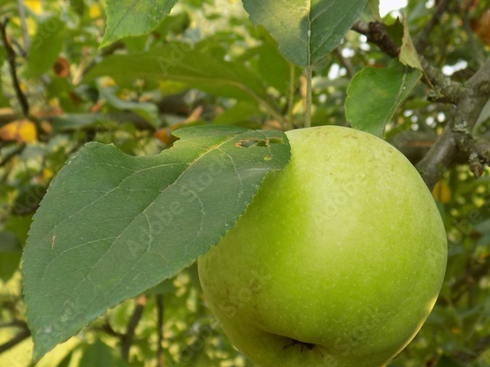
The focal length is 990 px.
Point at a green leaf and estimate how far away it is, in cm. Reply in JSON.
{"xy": [136, 221], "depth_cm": 23.4}
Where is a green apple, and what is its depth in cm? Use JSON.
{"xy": [329, 260], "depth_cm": 26.7}
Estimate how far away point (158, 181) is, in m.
0.247
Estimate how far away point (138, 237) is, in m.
0.229
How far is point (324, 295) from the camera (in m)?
0.268
